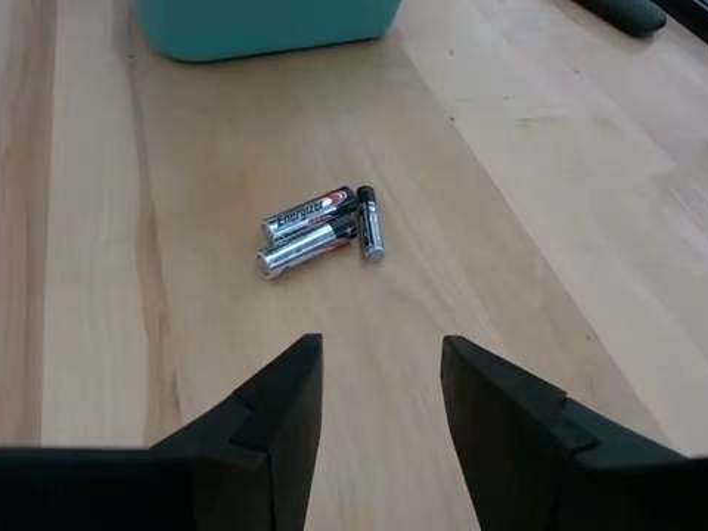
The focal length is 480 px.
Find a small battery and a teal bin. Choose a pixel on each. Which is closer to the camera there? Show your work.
Small battery: pixel (332, 235), depth ≈ 22.8 cm
Teal bin: pixel (198, 30), depth ≈ 28.4 cm
Depths: 22.8 < 28.4
Closer to the camera: small battery
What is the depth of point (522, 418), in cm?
6.8
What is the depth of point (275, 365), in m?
0.09
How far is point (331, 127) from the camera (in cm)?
29.2
